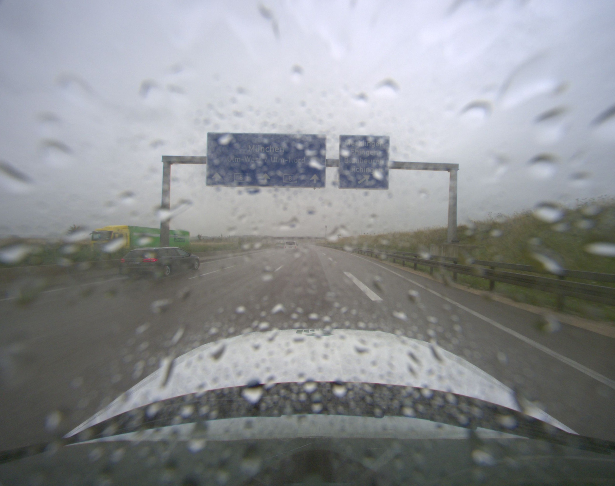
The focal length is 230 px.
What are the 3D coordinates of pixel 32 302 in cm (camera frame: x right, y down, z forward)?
(-745, 161, 614)

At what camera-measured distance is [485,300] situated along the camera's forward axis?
19.0 ft

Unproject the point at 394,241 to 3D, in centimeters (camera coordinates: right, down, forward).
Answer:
(1236, -2, 3454)

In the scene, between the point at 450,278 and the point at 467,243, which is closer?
the point at 450,278

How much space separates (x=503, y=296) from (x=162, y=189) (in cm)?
2081

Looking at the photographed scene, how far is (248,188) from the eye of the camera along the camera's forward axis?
17.7 metres

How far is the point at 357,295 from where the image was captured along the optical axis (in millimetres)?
6662

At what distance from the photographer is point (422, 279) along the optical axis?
29.2 feet

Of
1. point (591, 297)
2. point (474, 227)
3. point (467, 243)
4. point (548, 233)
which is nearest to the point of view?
point (591, 297)

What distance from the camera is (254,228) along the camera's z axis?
18186 mm

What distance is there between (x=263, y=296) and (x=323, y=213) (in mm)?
12037

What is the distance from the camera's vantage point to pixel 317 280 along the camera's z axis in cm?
913

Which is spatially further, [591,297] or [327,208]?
[327,208]

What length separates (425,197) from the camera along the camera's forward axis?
15.3 m

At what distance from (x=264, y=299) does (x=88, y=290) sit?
7.14 meters

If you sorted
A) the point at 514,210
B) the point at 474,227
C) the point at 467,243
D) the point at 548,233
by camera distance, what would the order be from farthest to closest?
the point at 474,227
the point at 467,243
the point at 514,210
the point at 548,233

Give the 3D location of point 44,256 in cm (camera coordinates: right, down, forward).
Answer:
(-1085, 60, 933)

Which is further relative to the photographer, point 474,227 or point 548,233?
point 474,227

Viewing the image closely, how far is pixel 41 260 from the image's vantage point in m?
9.29

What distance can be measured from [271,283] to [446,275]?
769cm

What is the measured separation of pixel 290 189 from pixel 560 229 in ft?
49.7

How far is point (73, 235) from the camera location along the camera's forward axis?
115ft

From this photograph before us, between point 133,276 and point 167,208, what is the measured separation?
10.4 m
